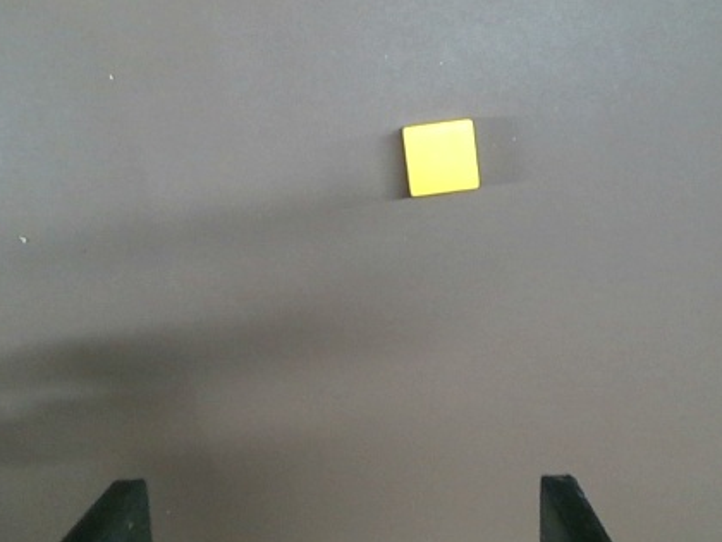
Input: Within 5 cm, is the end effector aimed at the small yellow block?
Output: no
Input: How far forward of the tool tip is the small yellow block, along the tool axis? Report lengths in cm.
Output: 35.5
